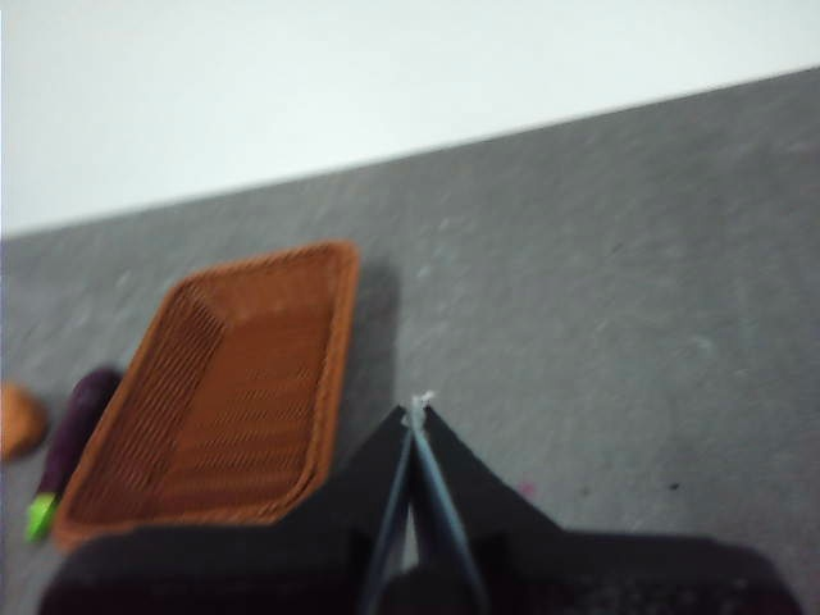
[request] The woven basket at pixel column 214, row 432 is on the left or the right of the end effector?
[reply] Left
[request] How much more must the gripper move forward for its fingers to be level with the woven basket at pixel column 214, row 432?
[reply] Roughly 298 millimetres
